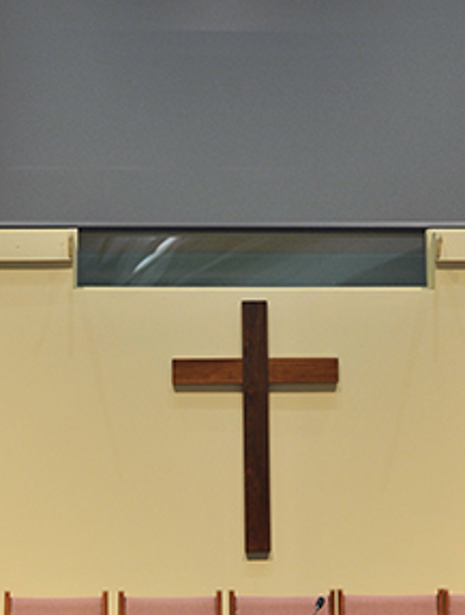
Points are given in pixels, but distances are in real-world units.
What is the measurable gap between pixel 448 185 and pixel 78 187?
227 centimetres

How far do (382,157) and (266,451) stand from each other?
7.03 feet

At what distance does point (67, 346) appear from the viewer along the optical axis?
1959 centimetres

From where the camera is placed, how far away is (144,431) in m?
19.5

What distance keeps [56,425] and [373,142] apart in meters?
2.70

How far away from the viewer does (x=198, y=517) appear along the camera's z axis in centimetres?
1945

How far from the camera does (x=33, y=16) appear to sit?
66.8ft

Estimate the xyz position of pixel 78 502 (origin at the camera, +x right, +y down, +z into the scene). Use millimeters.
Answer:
(-900, 1138, 19381)

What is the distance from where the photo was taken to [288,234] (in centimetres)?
2027

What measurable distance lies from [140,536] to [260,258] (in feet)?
6.43

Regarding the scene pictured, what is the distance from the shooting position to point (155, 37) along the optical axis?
67.1 feet

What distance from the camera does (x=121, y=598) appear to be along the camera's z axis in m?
18.7

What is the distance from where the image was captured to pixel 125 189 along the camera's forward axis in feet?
66.7

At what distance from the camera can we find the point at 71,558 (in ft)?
63.5

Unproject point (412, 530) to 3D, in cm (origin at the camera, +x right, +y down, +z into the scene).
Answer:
(105, 131, 1947)

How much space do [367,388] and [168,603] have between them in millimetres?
1989

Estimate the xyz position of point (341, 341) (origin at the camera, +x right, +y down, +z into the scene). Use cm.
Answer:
(65, 20, 1971)

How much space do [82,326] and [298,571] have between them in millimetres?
1922
